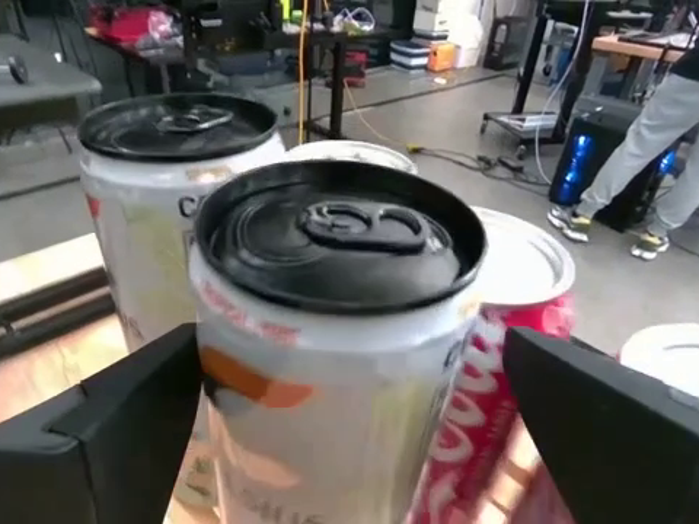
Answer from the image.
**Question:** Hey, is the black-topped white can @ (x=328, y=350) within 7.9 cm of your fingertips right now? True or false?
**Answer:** true

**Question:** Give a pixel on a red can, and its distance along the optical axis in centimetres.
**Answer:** (x=472, y=406), 13.6 cm

